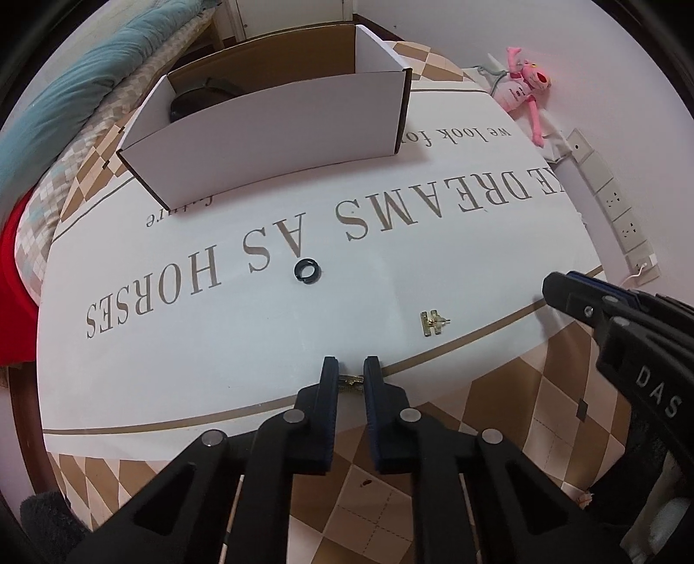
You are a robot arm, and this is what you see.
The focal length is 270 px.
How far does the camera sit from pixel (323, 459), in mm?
61 mm.
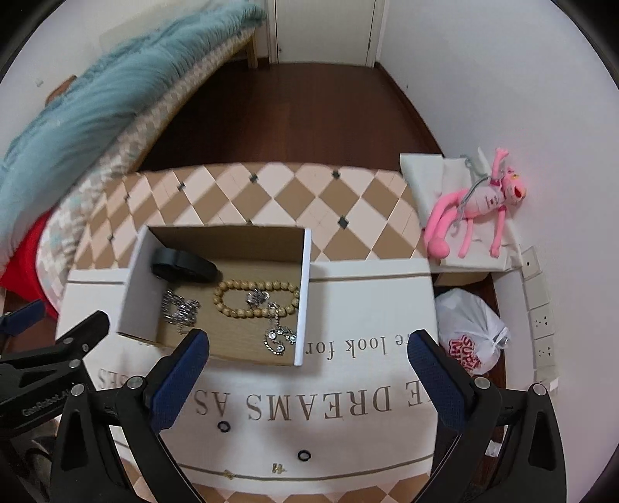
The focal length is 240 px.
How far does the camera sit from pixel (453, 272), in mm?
585 mm.
